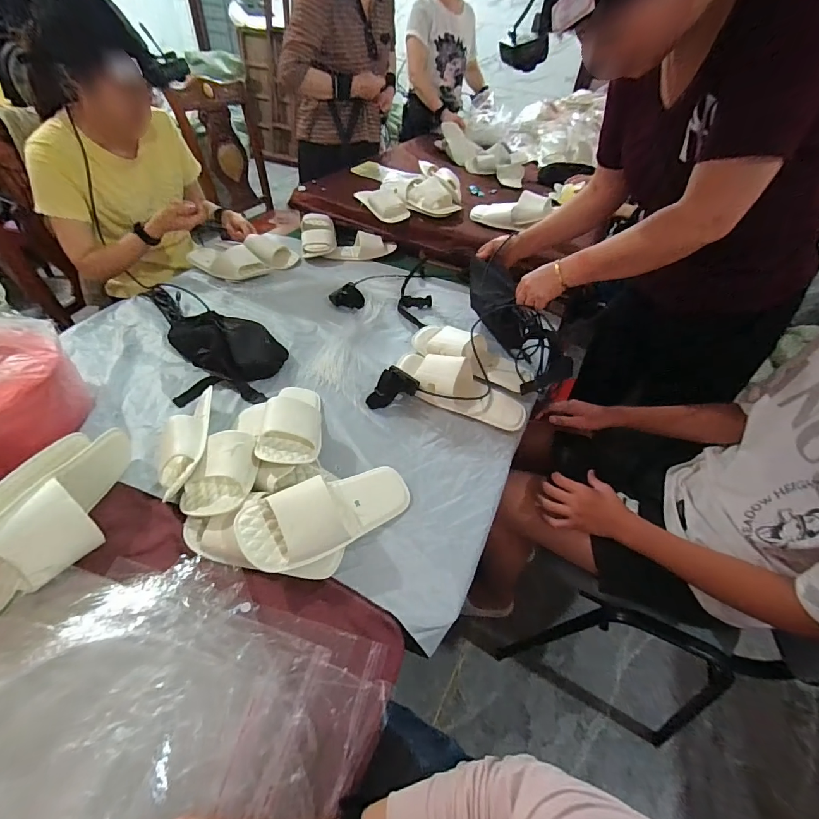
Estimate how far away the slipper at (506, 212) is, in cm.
114.7
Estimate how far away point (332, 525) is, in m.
0.530
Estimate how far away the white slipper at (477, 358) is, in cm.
86.8
